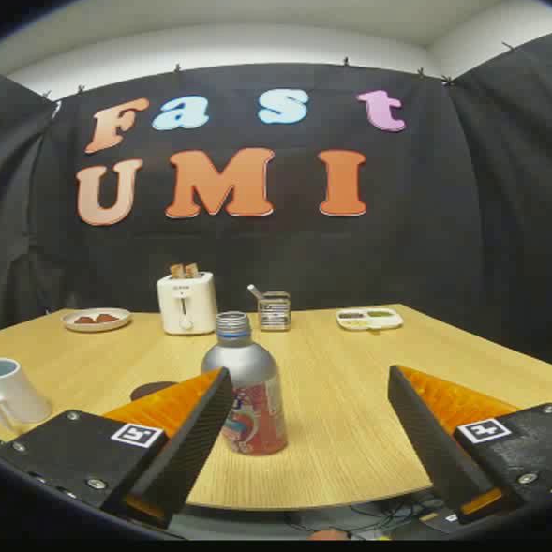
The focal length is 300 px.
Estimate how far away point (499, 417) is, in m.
0.071
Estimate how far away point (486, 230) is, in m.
1.017
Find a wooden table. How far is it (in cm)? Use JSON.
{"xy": [338, 423], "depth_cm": 31.7}
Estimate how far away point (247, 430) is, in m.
0.233
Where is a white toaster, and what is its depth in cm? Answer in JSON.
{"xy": [186, 301], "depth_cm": 70.5}
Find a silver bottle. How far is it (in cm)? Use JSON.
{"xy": [250, 385], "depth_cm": 22.5}
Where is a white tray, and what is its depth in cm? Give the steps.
Position in the image: (369, 319)
Edge pixels: (336, 319), (403, 319)
Size in the image = 403 - 336 = 67 px
Actual size ≈ 17.9 cm
Depth = focal length × actual size / size in the image = 300 × 17.9 / 67 = 80.1 cm
